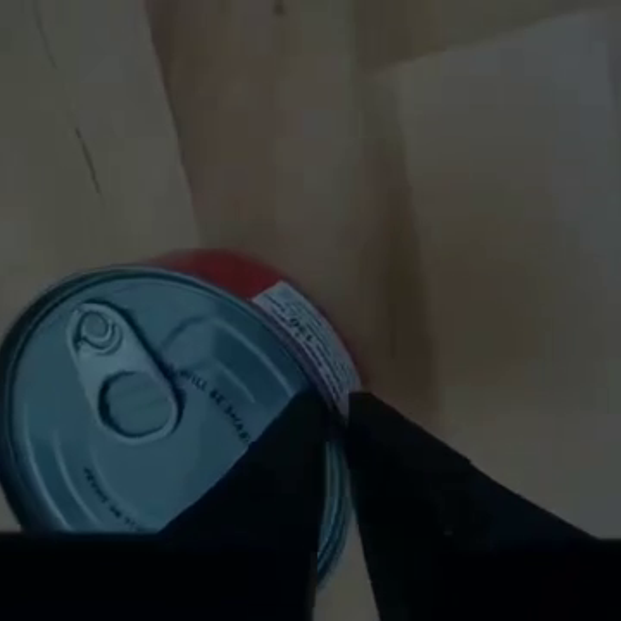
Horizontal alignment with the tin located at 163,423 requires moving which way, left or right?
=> Left.
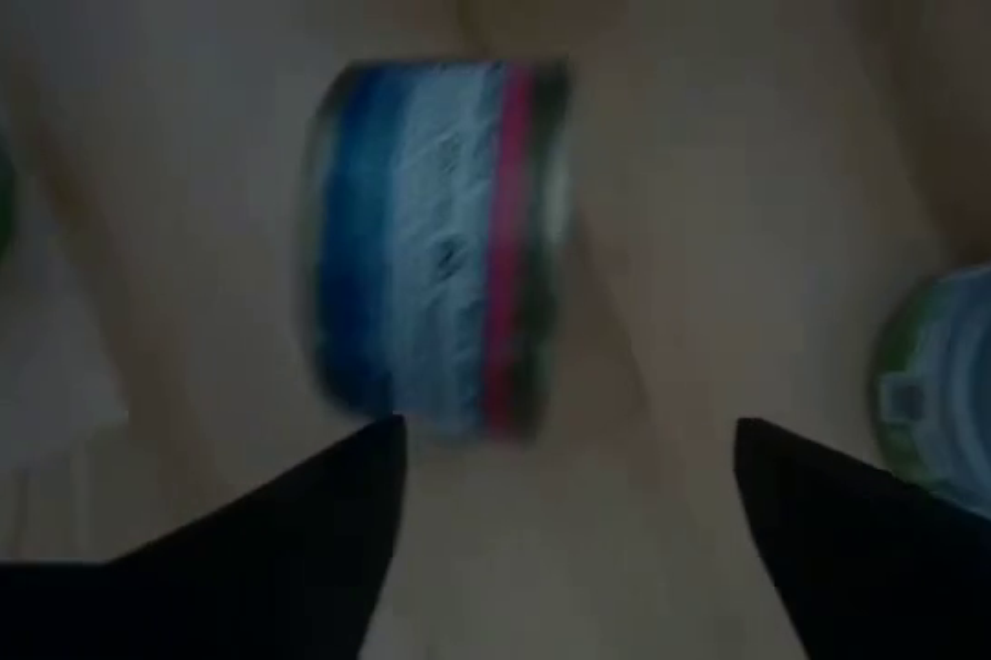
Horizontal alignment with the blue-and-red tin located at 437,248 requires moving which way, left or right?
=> Left.
